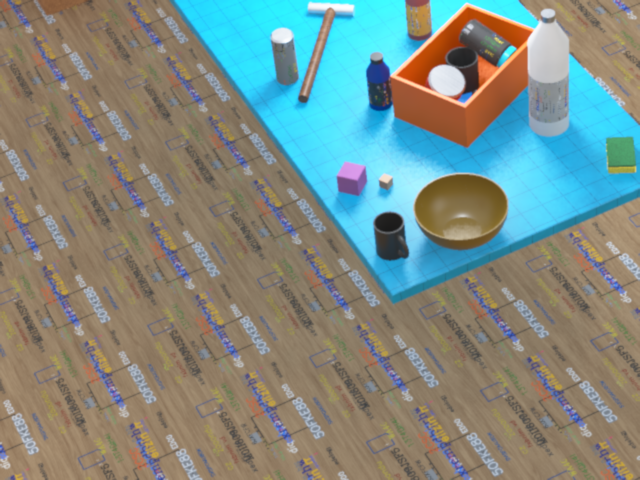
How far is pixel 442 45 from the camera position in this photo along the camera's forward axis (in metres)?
4.224

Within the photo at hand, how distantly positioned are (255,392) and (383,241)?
1.119m

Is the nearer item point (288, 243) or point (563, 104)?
point (563, 104)

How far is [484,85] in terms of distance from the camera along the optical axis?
4051mm

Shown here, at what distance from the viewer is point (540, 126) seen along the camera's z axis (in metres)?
4.079

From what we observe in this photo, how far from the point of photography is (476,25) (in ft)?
13.715

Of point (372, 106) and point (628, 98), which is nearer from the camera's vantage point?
point (372, 106)

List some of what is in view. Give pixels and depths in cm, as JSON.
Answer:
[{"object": "bowl", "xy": [461, 210], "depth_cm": 394.4}, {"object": "can", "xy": [284, 56], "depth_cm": 423.3}]

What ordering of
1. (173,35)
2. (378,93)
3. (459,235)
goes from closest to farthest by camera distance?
(459,235)
(378,93)
(173,35)

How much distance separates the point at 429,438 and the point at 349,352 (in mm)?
364

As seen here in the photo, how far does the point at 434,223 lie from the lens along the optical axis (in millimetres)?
3920

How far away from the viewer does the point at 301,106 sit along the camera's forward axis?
4243 mm

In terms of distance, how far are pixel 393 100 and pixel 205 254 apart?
122.0cm

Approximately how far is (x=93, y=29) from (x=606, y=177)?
246.9cm

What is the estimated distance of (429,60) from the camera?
4202mm

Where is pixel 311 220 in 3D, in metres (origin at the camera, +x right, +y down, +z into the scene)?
(-0.024, -0.055, 5.266)

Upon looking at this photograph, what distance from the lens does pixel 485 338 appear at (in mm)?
4892

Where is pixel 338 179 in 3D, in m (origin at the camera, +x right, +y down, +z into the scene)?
(0.040, -0.131, 4.003)
